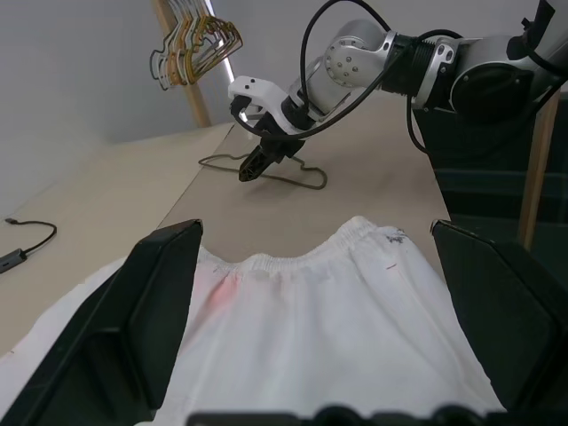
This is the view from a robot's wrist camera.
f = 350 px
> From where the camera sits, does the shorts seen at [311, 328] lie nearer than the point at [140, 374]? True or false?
False
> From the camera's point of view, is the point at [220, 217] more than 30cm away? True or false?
True
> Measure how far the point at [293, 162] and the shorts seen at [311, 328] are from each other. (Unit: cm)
About 32.9cm
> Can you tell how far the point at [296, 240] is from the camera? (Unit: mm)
About 402mm
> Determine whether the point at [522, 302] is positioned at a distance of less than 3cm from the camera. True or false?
False
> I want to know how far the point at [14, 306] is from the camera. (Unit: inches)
About 16.8in
